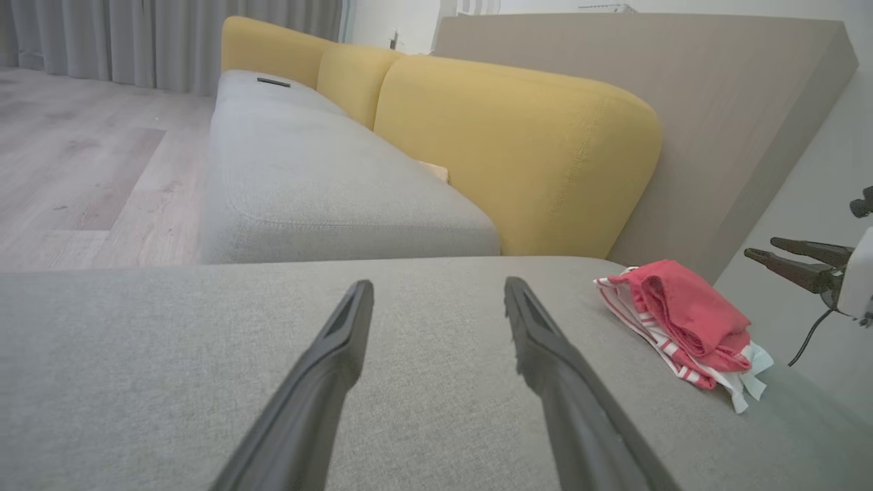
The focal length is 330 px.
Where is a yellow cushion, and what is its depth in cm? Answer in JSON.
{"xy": [543, 138], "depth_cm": 72.1}
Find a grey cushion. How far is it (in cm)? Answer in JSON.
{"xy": [150, 353], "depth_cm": 20.2}
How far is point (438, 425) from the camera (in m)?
0.21
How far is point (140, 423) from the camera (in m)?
0.16
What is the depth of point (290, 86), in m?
1.78
